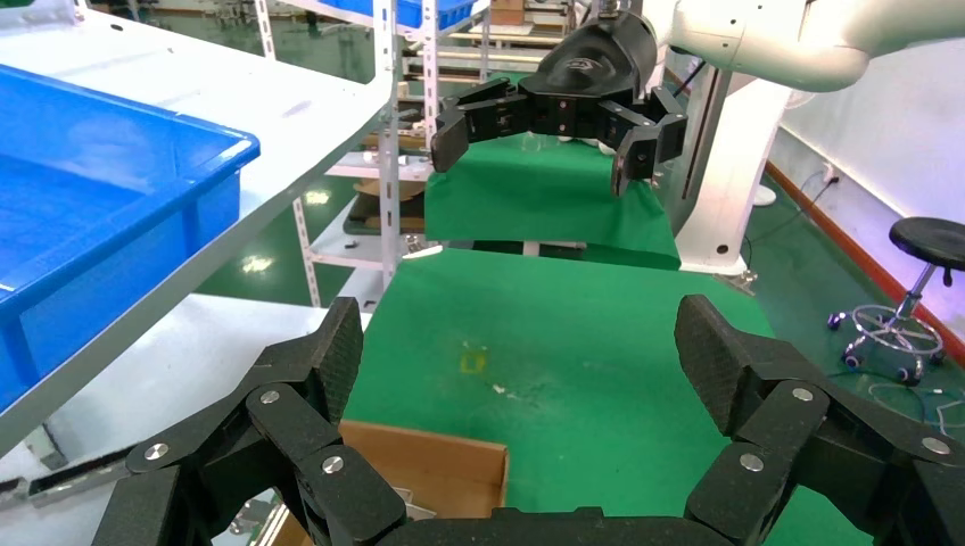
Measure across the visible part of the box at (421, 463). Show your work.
Actual size ≈ 7.5 cm
Endpoints: (415, 504), (427, 432)
Size in the image = √((427 − 415)² + (504 − 432)²) = 73 px
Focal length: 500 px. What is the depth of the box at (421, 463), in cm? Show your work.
Distance = focal length × actual size ÷ size in the image = 500 × 7.5 ÷ 73 = 51.4 cm
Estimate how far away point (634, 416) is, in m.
0.604
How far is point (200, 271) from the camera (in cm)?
34.9
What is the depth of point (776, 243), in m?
2.809
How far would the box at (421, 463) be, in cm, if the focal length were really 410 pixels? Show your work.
Distance = focal length × actual size ÷ size in the image = 410 × 7.5 ÷ 73 = 42.1 cm
